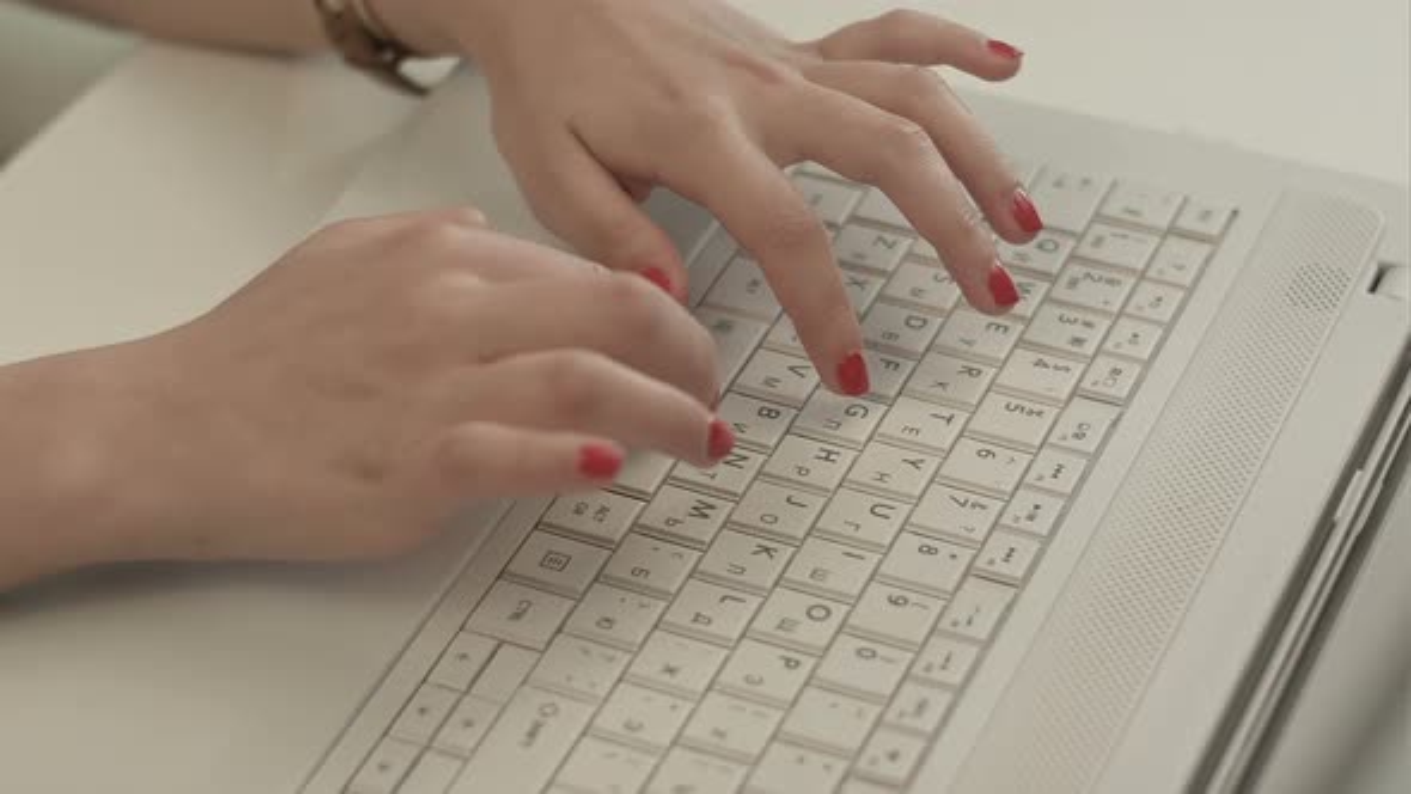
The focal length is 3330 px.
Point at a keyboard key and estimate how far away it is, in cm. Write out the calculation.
Pixel: (520, 615)
Endpoints: (472, 613), (567, 615)
Apparent size = √((567 - 472)² + (615 - 613)²) = 95 px
Real size ≈ 1.6 cm
Depth = focal length × real size / apparent size = 3330 × 1.6 / 95 = 56.1 cm
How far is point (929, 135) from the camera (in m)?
0.614
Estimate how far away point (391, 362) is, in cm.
56.1
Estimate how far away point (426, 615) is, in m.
0.561
